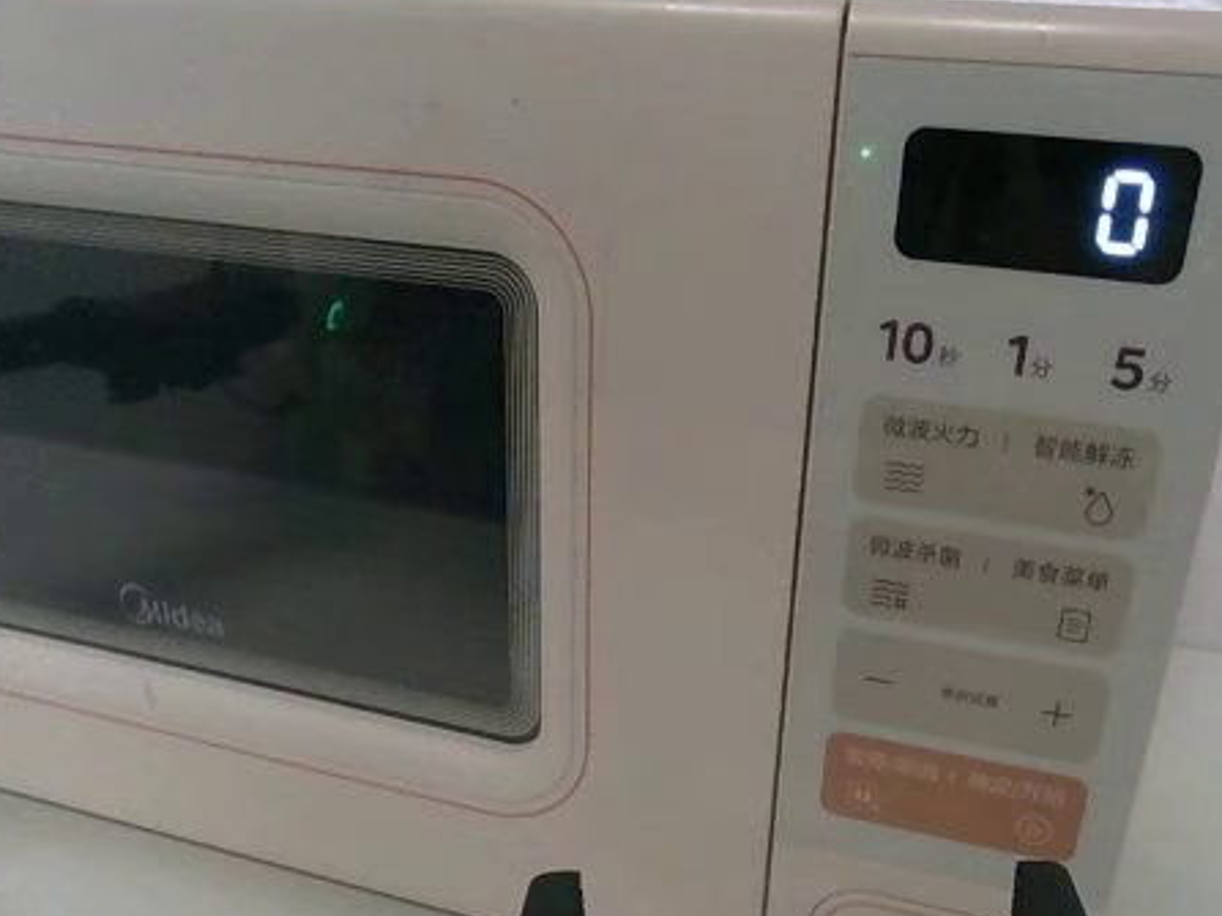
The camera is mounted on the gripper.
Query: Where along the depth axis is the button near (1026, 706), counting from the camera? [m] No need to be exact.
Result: Its depth is about 0.23 meters.
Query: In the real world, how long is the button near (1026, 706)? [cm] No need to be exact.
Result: around 6 centimeters
